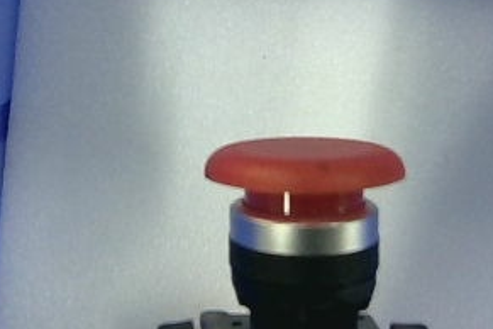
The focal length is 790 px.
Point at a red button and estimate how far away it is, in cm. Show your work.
Position in the image: (295, 178)
Opposite edges: (210, 179), (400, 179)
Apparent size = 400 - 210 = 190 px
Physical size ≈ 3.9 cm
Distance = focal length × physical size / apparent size = 790 × 3.9 / 190 = 16.2 cm
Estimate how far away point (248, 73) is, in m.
0.229
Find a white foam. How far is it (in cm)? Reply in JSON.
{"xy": [160, 51], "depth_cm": 22.6}
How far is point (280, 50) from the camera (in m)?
0.229
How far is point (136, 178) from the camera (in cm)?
23.2
